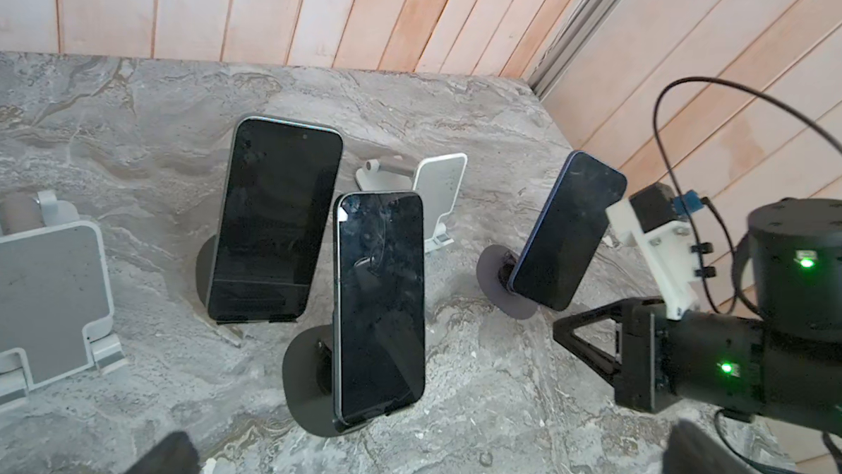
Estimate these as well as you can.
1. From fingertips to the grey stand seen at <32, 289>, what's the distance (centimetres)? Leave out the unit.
29.4
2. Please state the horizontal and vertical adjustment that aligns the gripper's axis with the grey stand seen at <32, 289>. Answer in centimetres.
22.9 to the left and 8.8 down
